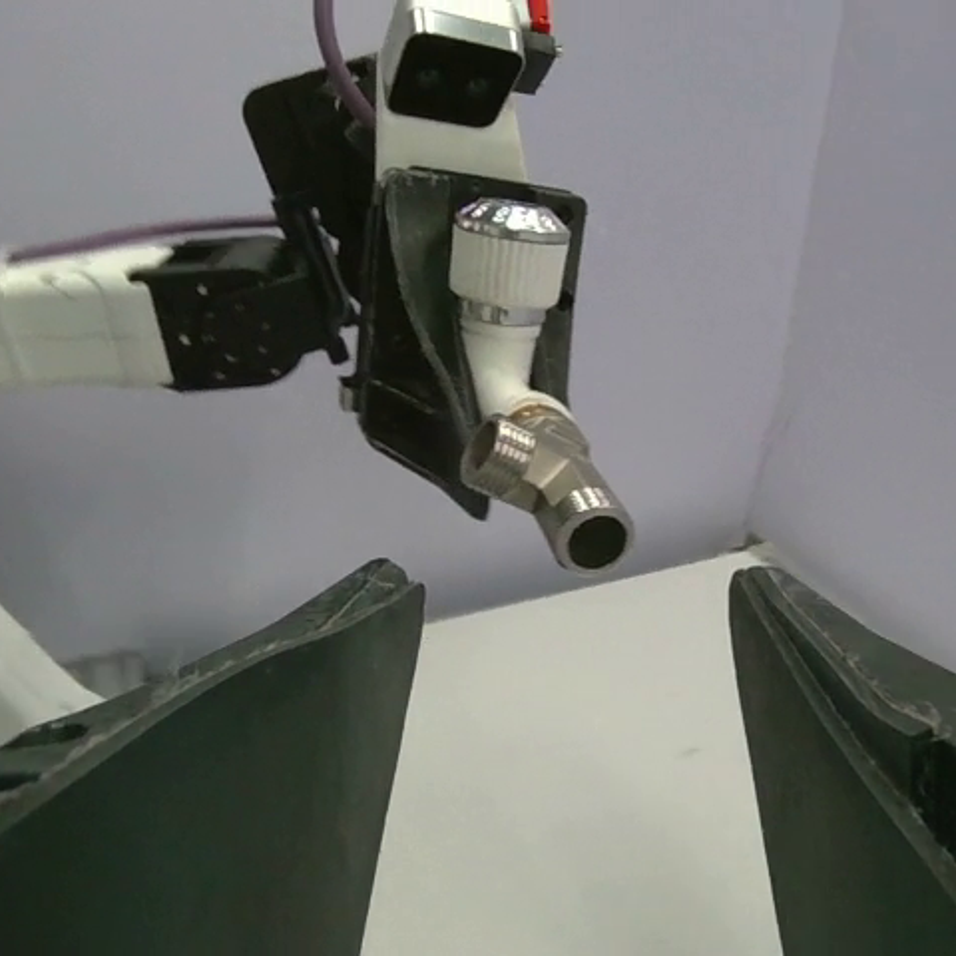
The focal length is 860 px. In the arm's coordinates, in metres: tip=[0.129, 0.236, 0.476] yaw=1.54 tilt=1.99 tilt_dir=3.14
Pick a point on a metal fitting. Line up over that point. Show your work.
Metal fitting: pixel (532, 469)
Going straight down, the gripper lands: below the picture
Error right in the picture ≈ -0.010 m
Error up in the picture ≈ 0.065 m
Picture right, in the arm's axes = (cos(yaw), sin(yaw)) = (cos(1.54), sin(1.54)) = (0.031, 1.000)
Picture up, in the arm's axes = (-sin(yaw), cos(yaw)) = (-1.000, 0.031)
Move = error right · picture right + error up · picture up = -0.010 · (0.031, 1.000) + 0.065 · (-1.000, 0.031) = (-0.065, -0.008) m
New position = tip + move = (0.129, 0.236) + (-0.065, -0.008) = (0.064, 0.228) m
Distance to move = √((-0.065)² + (-0.008)²) = 0.065 m
Already lined up (within 0.02 m)? 0.065 ≥ 0.02, so no
